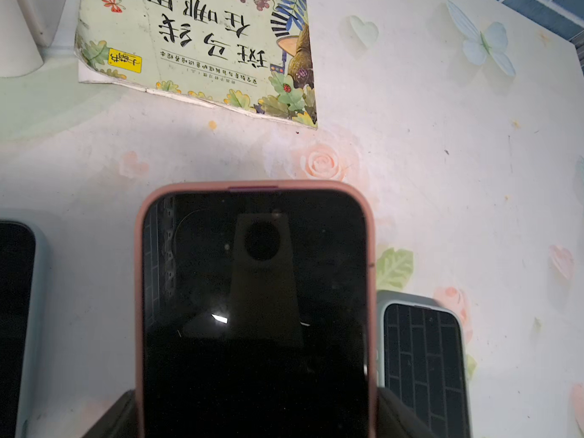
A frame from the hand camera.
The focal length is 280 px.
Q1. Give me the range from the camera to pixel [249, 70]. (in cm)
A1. 21.7 centimetres

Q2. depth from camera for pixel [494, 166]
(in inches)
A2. 13.0 inches

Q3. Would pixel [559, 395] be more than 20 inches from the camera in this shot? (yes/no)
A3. no

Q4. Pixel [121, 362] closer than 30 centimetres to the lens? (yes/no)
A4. yes

